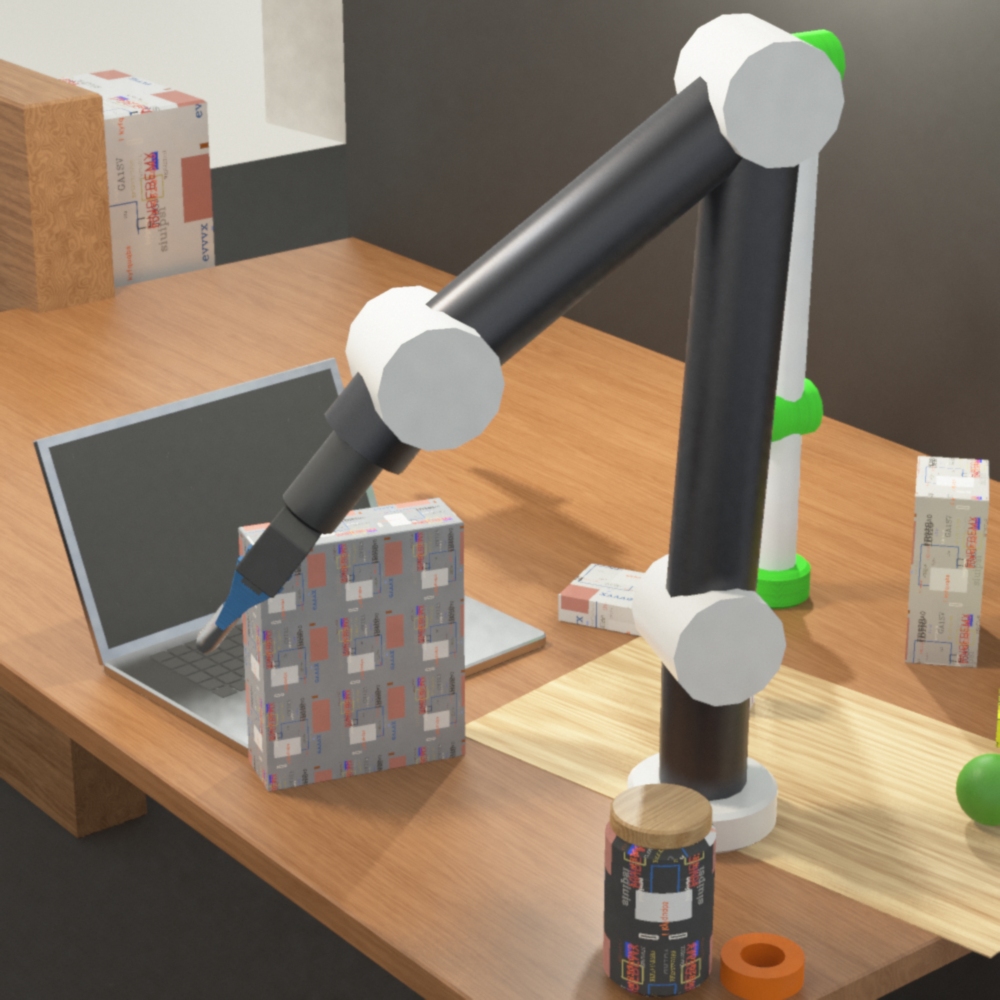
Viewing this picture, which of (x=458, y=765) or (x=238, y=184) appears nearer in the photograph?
(x=458, y=765)

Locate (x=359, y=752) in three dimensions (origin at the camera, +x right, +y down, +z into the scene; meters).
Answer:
(-0.115, 0.207, 2.060)

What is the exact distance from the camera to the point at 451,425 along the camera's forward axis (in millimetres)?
1738

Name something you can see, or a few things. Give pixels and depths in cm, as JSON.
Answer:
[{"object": "box", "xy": [947, 561], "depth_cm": 221.9}]

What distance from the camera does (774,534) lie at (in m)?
2.35

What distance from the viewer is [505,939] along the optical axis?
1835 mm

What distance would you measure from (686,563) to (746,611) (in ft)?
0.19

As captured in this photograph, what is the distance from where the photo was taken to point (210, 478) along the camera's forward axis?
233.1 centimetres

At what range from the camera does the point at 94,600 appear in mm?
2241

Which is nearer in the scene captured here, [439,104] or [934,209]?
[934,209]

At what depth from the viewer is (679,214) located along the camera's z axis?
1770mm

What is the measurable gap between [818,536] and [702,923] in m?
0.84

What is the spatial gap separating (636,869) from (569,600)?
0.63m

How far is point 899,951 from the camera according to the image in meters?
1.82

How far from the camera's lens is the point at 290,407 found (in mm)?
2396

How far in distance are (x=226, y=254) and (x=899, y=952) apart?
14.908 ft

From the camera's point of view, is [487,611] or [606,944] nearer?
[606,944]

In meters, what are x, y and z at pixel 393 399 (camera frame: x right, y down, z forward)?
(-0.073, -0.069, 1.719)
